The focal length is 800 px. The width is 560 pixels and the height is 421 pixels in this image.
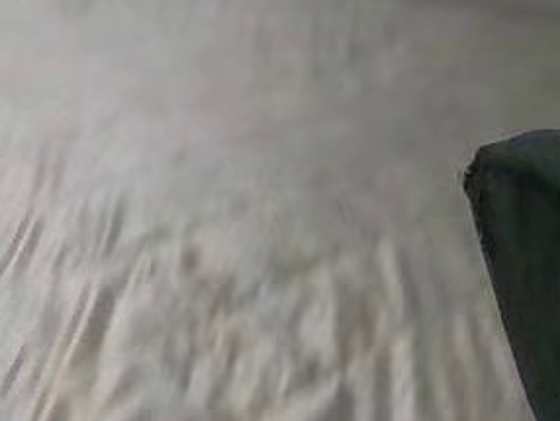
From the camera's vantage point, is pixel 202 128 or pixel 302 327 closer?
pixel 302 327

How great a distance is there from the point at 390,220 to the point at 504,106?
33.8 centimetres

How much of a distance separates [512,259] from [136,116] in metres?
0.777

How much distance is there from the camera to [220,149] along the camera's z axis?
831 millimetres

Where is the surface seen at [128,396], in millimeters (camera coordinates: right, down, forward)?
(-105, 128, 557)

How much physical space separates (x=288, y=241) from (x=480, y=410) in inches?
8.16

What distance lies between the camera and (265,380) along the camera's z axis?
0.600 metres

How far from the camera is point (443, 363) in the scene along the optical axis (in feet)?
2.161

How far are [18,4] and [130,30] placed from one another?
0.521ft

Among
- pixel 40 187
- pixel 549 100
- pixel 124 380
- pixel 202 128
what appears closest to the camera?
pixel 124 380

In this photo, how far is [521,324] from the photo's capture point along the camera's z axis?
0.099 m

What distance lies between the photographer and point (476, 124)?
999mm

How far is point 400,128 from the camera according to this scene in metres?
0.951

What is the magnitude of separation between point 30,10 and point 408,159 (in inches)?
20.49

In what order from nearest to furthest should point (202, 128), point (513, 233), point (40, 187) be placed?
point (513, 233)
point (40, 187)
point (202, 128)

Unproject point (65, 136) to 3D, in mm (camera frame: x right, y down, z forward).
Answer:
(-217, -75, 790)

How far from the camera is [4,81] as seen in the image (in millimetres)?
852

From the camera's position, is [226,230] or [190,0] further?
[190,0]

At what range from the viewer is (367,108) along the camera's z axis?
97.4cm

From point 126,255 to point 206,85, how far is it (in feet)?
1.084

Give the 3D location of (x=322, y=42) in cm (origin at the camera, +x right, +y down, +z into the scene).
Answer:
(5.8, -23.4, 110.8)

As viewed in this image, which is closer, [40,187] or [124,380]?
[124,380]

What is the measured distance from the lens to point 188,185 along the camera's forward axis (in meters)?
0.771
